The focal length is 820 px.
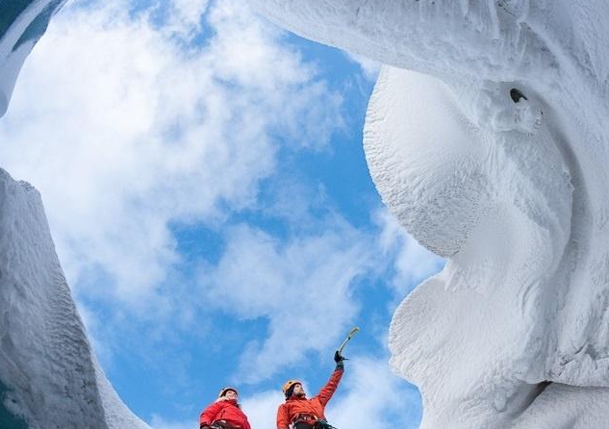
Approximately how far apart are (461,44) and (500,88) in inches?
9.2

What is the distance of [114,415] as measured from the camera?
5.33 ft

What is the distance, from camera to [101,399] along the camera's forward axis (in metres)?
1.45

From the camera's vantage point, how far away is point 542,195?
1843mm

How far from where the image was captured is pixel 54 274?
1.43 m

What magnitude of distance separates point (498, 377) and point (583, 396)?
0.19 m

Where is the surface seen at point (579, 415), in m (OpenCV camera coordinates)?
(0.62, 0.45, 1.83)

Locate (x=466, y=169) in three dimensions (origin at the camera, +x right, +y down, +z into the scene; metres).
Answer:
(0.40, -0.11, 2.03)

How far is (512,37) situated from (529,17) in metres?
0.05

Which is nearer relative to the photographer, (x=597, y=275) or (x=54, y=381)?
(x=54, y=381)

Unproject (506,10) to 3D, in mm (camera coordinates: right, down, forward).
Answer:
(387, -392, 1571)

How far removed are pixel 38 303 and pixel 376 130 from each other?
3.82 feet

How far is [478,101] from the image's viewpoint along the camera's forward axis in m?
1.79

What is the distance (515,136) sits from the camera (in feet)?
6.08

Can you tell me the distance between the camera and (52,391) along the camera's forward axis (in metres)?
1.30

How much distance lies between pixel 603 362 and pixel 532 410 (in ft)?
0.73

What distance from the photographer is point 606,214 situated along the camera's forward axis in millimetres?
1815

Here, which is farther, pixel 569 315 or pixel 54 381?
pixel 569 315

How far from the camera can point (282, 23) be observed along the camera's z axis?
1788mm

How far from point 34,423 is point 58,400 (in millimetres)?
52

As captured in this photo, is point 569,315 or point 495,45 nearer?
point 495,45

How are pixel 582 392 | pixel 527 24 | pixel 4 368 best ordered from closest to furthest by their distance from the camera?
pixel 4 368, pixel 527 24, pixel 582 392

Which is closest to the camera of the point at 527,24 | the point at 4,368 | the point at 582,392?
the point at 4,368
